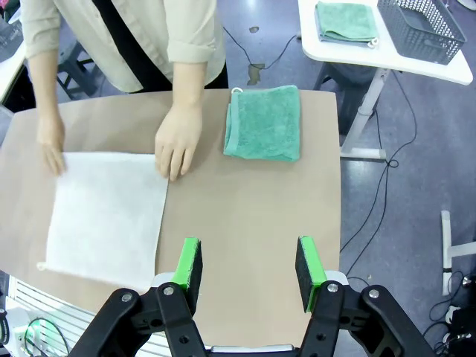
Can I get the width of the green towel at (263, 118)? 0.169 m
how far is it the basket at (425, 33) to the green towel at (263, 118) 0.536 m
